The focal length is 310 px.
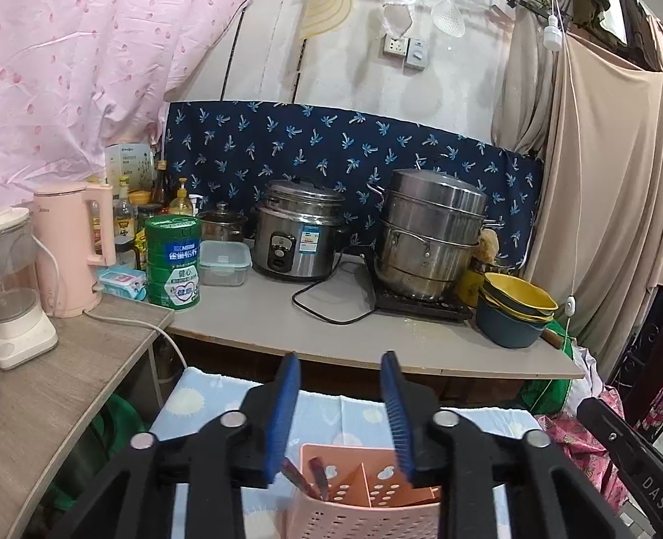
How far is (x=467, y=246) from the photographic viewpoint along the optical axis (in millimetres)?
763

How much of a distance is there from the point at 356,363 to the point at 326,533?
38.5 cm

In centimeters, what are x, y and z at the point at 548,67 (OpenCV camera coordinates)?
(83.7, -80.1, 80.2)

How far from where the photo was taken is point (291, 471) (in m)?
0.158

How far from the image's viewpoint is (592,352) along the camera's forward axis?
972 millimetres

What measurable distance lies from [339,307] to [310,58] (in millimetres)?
930

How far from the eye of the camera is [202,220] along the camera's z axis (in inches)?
37.25

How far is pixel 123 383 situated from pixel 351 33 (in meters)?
1.363

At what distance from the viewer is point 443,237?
0.727 metres

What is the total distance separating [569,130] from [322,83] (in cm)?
95.1

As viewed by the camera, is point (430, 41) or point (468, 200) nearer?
point (468, 200)

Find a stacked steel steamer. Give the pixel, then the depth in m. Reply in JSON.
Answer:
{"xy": [432, 232], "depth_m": 0.727}

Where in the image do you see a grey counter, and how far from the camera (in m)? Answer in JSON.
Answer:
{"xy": [257, 315], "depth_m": 0.676}

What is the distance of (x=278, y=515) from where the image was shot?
273 millimetres

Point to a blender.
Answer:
[8, 289]

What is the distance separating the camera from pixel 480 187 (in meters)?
1.046

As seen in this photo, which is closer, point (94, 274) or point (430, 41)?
point (94, 274)

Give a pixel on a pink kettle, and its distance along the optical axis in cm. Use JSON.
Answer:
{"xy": [71, 249], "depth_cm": 42.1}

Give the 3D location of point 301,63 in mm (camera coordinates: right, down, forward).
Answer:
(-117, -789, 1000)

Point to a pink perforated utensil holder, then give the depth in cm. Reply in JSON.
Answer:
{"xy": [364, 522], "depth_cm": 19.8}

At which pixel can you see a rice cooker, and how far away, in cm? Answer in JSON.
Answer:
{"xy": [295, 232], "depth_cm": 81.3}

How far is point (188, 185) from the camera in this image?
1080 millimetres

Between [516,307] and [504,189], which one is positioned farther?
[504,189]
